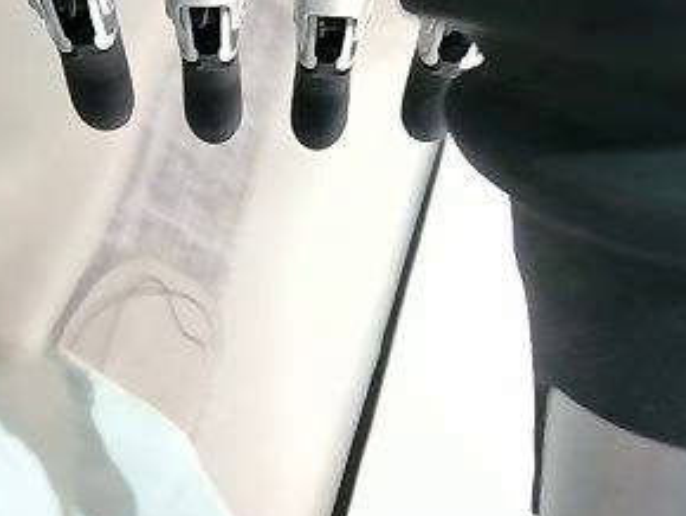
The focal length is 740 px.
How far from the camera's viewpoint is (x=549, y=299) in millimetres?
80

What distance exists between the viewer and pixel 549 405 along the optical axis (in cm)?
8.9

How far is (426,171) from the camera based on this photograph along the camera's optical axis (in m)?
2.417

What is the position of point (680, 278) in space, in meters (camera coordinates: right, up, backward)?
(0.029, -0.002, -0.069)

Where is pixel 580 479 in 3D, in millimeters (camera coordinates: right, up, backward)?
(27, -26, -88)

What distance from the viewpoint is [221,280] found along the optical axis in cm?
141.1

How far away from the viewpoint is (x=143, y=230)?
1145mm

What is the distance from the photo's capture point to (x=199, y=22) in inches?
5.72

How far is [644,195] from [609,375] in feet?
0.070

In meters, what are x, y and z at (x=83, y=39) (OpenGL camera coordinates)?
(-0.051, 0.043, -0.142)

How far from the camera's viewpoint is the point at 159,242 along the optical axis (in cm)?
119.4

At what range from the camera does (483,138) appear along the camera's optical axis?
0.248 ft

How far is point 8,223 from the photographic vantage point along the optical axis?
1.500 feet
